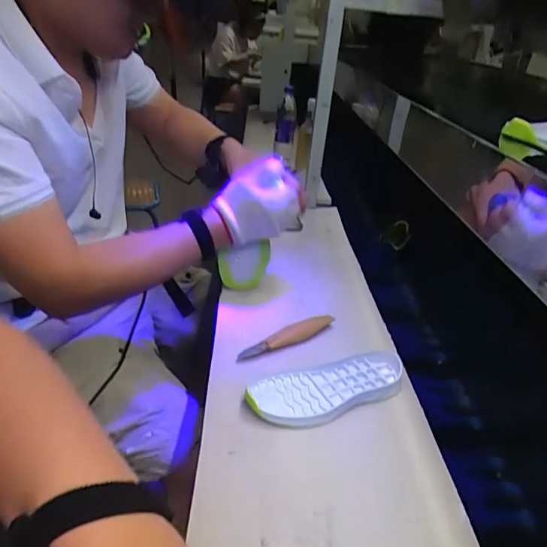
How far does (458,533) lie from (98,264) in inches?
20.67

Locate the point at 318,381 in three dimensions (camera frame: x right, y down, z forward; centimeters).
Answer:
(5.8, 13.8, 57.1)

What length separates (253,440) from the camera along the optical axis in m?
0.493

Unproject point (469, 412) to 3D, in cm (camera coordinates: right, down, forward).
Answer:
(29.3, 20.9, 66.9)

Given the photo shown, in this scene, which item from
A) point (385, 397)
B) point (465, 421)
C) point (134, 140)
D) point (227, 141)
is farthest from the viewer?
point (134, 140)

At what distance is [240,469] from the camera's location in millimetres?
466

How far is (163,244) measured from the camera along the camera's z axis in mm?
629

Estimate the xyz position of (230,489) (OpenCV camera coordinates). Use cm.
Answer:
(-4.3, 21.6, 44.8)

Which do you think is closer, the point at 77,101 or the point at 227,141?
the point at 77,101

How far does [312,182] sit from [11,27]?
721mm

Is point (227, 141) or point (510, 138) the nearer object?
point (510, 138)

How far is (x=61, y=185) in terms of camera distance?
0.650m

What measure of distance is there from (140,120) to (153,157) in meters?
0.103

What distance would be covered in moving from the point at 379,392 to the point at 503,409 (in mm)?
266

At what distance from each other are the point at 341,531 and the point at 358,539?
0.016m

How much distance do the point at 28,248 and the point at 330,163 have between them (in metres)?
0.704

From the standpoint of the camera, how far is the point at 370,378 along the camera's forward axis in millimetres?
583

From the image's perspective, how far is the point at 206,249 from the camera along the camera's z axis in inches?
26.92

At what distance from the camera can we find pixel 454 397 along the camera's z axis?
2.261 ft

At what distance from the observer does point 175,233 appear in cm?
62.9

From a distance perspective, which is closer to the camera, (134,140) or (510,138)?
(510,138)

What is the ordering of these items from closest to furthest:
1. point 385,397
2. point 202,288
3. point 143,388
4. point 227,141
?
point 385,397
point 143,388
point 227,141
point 202,288

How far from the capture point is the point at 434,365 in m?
0.747
